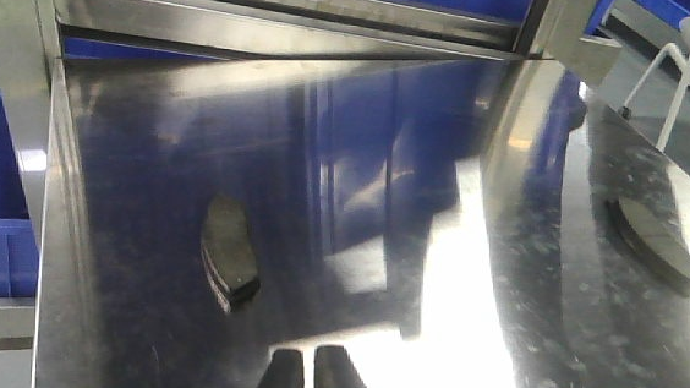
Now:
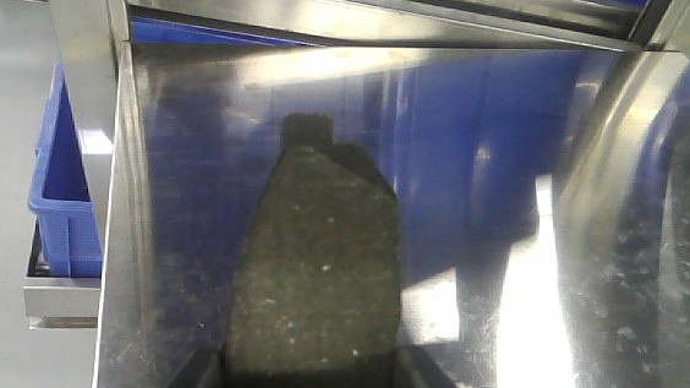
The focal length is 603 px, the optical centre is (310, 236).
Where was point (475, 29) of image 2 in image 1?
[378, 44]
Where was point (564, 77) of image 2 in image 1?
[461, 83]
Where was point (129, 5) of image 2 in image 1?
[60, 24]
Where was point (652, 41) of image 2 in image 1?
[531, 50]
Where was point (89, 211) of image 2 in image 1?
[29, 227]
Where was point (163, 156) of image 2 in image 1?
[94, 153]
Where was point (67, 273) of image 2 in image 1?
[8, 293]
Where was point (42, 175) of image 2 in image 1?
out of view
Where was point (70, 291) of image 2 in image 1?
[11, 311]
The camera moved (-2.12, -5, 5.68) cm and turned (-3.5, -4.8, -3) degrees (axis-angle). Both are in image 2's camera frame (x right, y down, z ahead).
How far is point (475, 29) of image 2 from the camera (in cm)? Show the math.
In image 1: (378, 44)
Lens distortion: small
Without the rotation = (378, 44) rotated by (3.5, 4.8, 3) degrees = (443, 5)
Disparity in x = 443 - 475 = -32 px
Pixels from centre = 443 - 310 = 133 px
Depth = (focal length * move right - pixels from centre * move ahead) / disparity = (603 * (-2.12) - 133 * 5.68) / (-32) = (-1278.36 - 755.44) / (-32) = -2033.8 / (-32) = 63.6 cm
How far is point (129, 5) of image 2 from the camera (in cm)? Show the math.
In image 1: (60, 24)
Lens distortion: small
Without the rotation = (60, 24) rotated by (3.5, 4.8, 3) degrees = (124, -23)
Disparity in y = -23 - 5 = -28 px
Pixels from centre = -23 - 236 = -259 px
Depth = (focal length * move down - pixels from centre * move ahead) / disparity = (603 * (-5) - (-259) * 5.68) / (-28) = (-3015 - (-1471.12)) / (-28) = -1543.88 / (-28) = 55.1 cm
